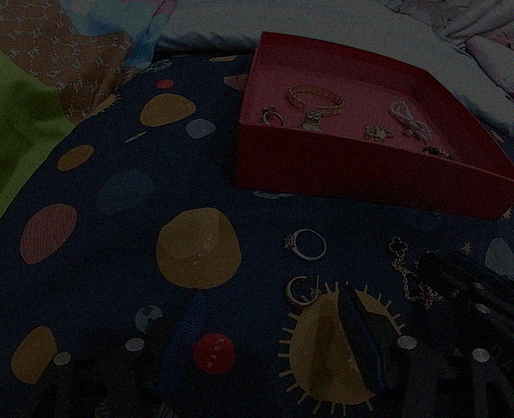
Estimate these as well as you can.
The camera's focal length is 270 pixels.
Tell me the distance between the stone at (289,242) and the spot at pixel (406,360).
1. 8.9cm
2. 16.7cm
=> 1. 8.9cm
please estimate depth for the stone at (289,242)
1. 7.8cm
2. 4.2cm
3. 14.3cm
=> 3. 14.3cm
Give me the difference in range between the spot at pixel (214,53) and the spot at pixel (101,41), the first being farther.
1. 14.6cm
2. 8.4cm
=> 2. 8.4cm
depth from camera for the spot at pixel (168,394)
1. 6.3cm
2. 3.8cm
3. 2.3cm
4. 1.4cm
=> 1. 6.3cm
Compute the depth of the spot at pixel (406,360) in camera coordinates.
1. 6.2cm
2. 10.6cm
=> 1. 6.2cm
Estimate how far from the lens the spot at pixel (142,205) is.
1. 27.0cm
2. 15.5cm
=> 2. 15.5cm
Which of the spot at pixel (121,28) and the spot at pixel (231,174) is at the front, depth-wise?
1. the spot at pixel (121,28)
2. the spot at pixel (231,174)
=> 2. the spot at pixel (231,174)
